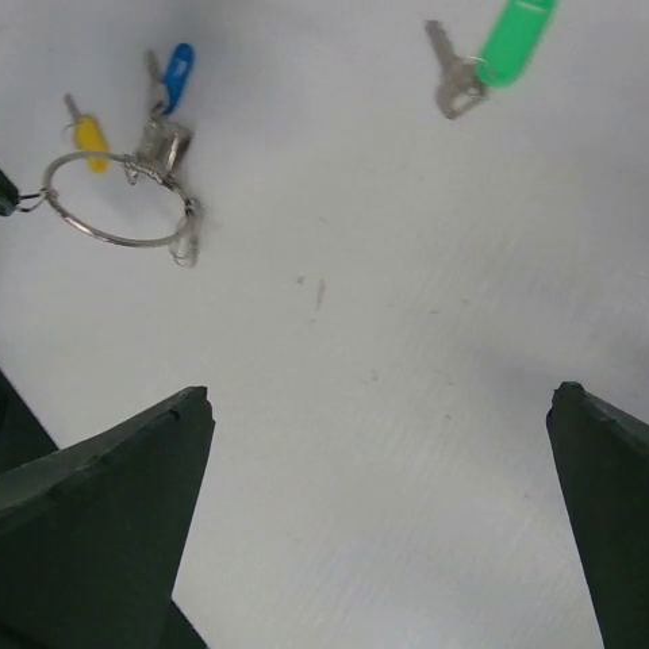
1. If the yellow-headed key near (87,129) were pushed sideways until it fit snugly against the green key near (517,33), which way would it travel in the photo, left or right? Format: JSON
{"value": "right"}
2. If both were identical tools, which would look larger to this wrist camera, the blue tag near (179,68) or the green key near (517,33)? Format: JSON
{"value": "the green key"}
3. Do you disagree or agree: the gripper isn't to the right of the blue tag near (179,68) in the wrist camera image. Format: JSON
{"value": "disagree"}
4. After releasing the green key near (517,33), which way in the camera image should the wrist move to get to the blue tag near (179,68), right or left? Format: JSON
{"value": "left"}
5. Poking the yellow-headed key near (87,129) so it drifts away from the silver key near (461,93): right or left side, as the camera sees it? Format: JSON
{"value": "right"}
